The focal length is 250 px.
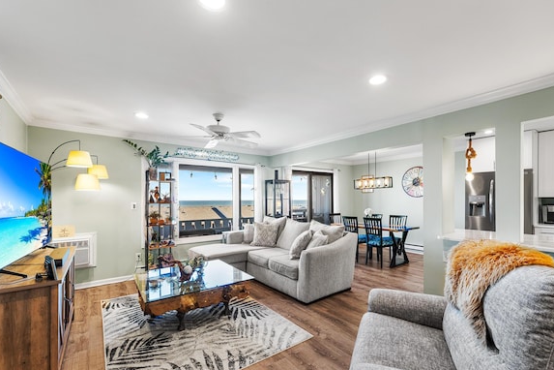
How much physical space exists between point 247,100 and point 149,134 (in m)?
2.48

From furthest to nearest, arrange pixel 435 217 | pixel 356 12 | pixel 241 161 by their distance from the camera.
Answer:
pixel 241 161 → pixel 435 217 → pixel 356 12

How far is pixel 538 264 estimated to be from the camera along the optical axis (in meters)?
1.01

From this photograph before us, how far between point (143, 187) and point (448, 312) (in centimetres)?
466

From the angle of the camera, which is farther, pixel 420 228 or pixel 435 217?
pixel 420 228

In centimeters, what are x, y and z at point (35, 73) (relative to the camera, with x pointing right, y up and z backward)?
(-222, 103, -248)

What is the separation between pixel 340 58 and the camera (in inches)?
84.6

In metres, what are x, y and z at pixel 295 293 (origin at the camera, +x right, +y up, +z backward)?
(0.25, -1.41, -3.24)

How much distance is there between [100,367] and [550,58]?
4526mm

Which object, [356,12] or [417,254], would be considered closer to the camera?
[356,12]

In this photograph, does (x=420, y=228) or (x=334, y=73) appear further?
(x=420, y=228)

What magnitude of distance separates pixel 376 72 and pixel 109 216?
4.41m

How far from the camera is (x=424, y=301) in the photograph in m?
1.65

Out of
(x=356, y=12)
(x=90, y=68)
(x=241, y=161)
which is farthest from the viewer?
(x=241, y=161)

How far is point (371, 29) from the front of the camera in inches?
69.8

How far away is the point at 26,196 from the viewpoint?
2305 mm

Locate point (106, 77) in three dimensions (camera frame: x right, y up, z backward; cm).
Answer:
(-163, 102, -256)

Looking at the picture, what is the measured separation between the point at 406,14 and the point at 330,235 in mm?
2682

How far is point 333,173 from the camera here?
311 inches

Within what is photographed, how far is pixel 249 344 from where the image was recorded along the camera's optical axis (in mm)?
2315

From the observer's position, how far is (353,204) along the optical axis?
27.1 feet

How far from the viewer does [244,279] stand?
9.61ft

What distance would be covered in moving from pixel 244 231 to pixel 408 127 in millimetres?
3298
